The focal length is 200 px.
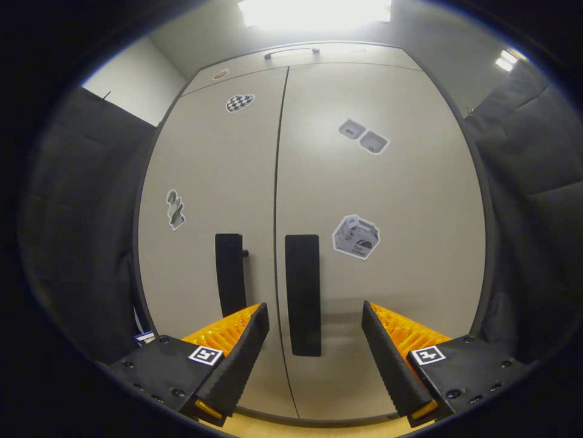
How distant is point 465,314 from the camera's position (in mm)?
137

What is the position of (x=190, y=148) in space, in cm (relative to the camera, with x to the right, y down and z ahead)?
(-15.6, -12.0, 25.2)

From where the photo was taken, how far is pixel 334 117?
0.694ft

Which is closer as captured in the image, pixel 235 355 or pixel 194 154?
pixel 235 355

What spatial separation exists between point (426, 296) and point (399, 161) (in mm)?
174

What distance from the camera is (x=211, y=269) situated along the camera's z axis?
21.6cm

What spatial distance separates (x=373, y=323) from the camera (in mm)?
108

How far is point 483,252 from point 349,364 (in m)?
0.225

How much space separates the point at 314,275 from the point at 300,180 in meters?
0.113

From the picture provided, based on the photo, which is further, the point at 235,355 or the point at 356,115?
the point at 356,115

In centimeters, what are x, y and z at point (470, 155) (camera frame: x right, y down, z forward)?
(22.8, -9.9, 16.0)

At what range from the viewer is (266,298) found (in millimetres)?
197

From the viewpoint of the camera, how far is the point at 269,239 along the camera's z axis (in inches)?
8.07

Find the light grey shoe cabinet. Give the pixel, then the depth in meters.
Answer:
(388, 201), 0.183 meters

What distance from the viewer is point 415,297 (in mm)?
161

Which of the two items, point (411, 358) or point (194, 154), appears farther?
point (194, 154)

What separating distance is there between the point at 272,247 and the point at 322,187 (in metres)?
0.090

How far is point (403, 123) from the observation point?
0.625 feet
